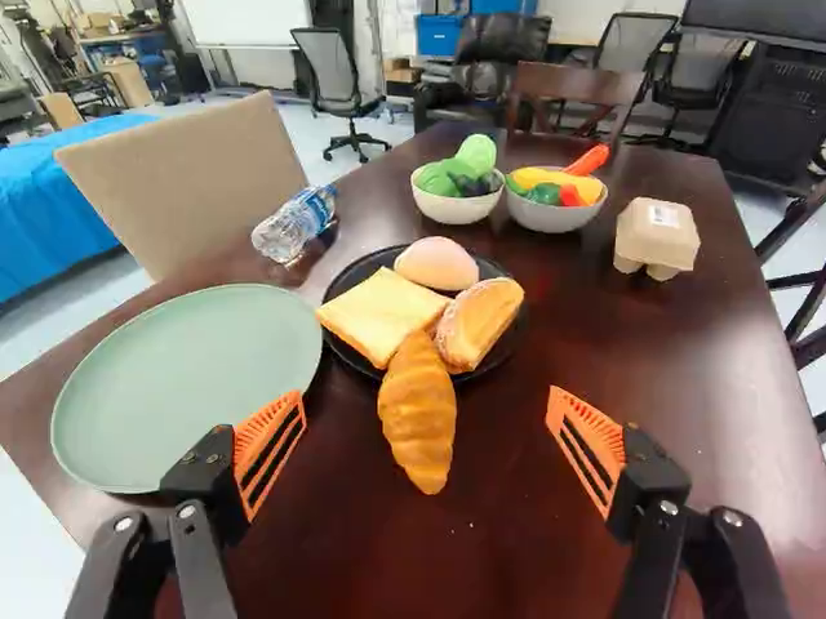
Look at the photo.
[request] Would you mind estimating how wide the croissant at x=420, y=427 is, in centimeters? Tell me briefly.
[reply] Approximately 6.5 centimetres.
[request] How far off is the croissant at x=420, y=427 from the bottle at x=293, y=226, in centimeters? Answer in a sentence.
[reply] My estimate is 37.5 centimetres.
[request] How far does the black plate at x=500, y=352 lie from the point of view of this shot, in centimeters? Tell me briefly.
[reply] Maybe 33.9 centimetres.
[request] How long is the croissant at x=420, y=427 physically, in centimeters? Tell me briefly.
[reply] Probably 13.0 centimetres.
